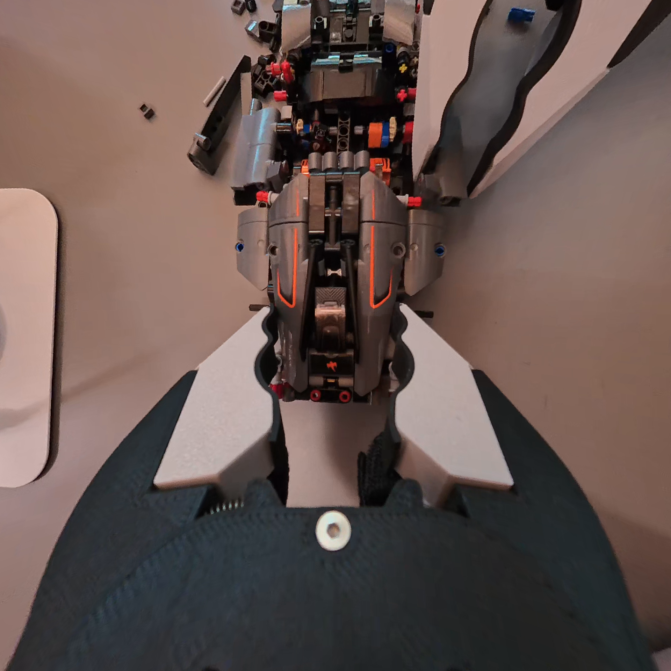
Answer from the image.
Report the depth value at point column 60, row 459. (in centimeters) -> 21.3
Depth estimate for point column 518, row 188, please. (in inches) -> 7.5
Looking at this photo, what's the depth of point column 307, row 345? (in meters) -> 0.146
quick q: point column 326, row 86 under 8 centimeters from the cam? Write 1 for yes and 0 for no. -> 0
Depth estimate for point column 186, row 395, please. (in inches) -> 3.2
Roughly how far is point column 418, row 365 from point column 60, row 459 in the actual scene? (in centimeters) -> 27.7
